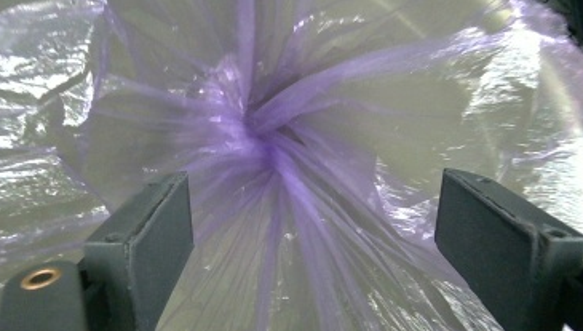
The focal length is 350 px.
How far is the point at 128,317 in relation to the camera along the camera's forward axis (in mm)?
68

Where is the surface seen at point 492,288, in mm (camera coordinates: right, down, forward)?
(45, 28, 79)

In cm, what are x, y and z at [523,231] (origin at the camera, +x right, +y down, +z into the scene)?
(4.6, 1.3, 6.9)

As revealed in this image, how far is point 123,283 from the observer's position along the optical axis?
0.216 ft

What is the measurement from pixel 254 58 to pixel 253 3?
29 mm

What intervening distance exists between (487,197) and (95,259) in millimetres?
85

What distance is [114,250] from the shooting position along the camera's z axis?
2.53 inches

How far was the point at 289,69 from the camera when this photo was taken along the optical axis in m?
0.18

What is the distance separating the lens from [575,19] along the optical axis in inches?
56.92

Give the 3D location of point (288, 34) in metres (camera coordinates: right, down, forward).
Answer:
(-0.002, -0.064, 0.170)

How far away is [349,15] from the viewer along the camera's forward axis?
0.16 m

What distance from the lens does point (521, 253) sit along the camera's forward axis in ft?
0.23

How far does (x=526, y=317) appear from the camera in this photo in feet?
0.23

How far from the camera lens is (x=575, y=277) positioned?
6.6 cm
